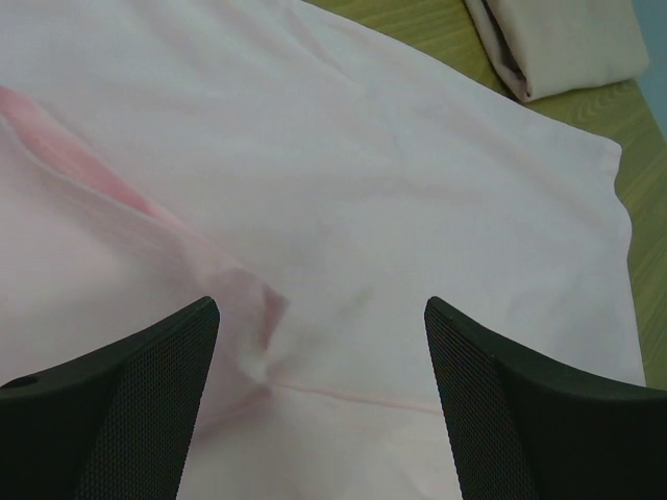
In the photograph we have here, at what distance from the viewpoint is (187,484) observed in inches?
6.82

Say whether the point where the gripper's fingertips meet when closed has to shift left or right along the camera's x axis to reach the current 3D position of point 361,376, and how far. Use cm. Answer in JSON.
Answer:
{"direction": "right", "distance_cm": 2.0}

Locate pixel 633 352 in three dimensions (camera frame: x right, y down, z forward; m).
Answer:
(0.264, 0.087, 0.359)

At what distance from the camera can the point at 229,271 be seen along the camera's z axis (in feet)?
0.657

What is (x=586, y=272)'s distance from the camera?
1.139ft

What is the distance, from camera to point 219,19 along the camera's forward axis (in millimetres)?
222

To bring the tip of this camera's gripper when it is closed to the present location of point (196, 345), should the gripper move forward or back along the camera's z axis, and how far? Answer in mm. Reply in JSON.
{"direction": "back", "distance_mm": 22}

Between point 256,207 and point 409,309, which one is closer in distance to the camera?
point 256,207

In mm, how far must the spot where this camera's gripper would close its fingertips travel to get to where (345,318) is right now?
79

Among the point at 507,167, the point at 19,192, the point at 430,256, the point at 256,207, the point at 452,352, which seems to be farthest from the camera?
the point at 507,167

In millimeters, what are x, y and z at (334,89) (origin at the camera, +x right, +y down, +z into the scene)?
(-1, -103, 252)

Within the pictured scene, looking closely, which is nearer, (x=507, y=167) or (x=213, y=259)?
(x=213, y=259)

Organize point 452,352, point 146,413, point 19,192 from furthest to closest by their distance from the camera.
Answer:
point 19,192
point 452,352
point 146,413

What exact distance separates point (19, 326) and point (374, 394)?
0.167 m

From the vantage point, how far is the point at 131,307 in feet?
0.579

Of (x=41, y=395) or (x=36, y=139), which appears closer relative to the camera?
(x=41, y=395)

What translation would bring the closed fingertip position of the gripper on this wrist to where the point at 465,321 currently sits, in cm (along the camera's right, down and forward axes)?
(4.3, 0.0, -3.4)

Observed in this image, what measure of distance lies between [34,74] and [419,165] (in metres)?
0.213

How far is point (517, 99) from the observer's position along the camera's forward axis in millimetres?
347

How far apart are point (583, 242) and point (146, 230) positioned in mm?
346

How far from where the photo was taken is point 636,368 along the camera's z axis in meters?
0.357

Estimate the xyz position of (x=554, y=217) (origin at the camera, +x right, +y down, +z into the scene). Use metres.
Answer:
(0.184, -0.032, 0.340)

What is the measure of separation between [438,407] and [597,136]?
0.326m

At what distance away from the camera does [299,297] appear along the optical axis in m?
0.215

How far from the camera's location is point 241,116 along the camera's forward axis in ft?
0.715

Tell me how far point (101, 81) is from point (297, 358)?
0.531 feet

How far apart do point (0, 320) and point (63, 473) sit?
12.0cm
